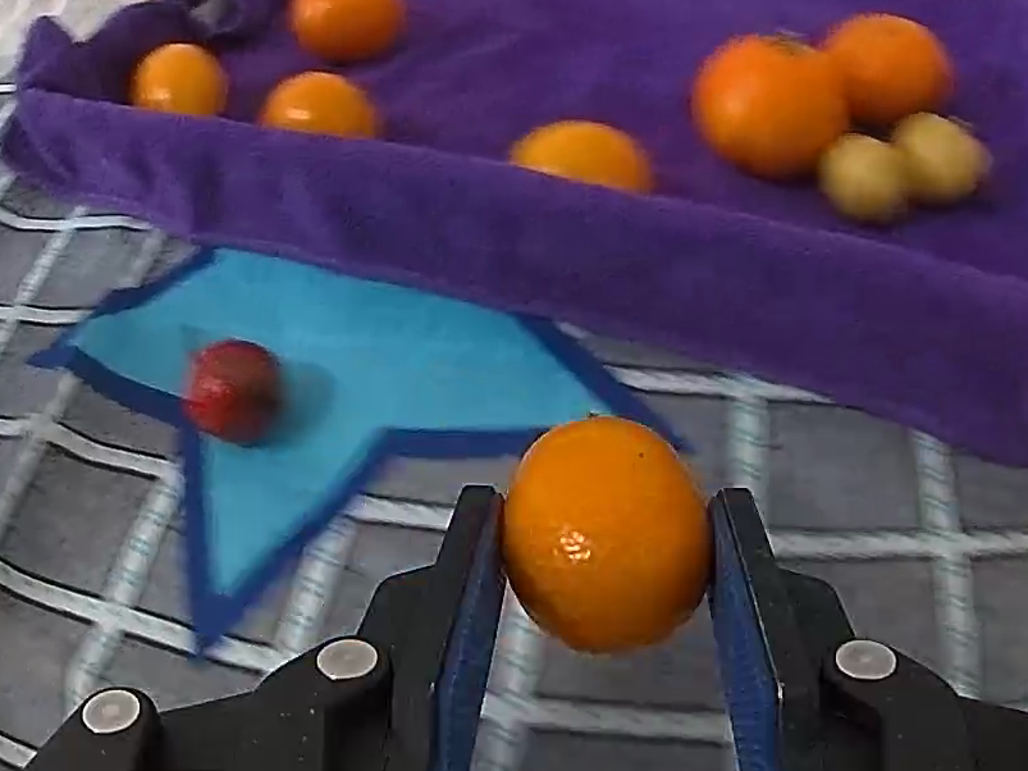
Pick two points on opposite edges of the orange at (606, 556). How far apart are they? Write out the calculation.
Real size ≈ 3.5 cm
Endpoints: (606, 416), (606, 653)
Size in pixels = 653 − 416 = 237 px
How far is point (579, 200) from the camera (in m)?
0.169
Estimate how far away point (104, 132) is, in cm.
19.7
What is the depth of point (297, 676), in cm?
7.2
